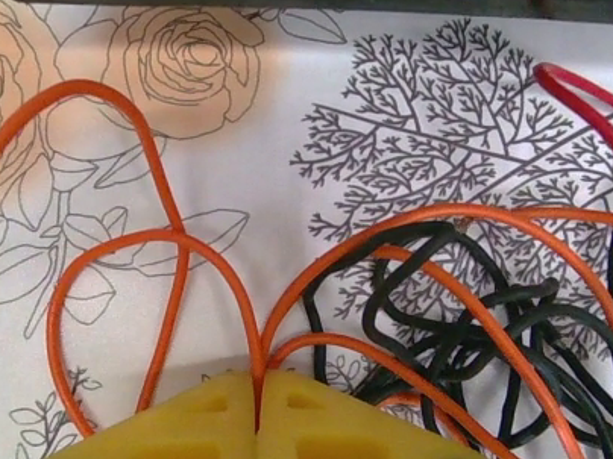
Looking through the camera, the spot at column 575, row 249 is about 11cm away.
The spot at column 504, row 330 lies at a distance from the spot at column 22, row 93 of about 9cm.
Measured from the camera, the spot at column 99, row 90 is 9cm away.
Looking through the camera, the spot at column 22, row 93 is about 9cm away.
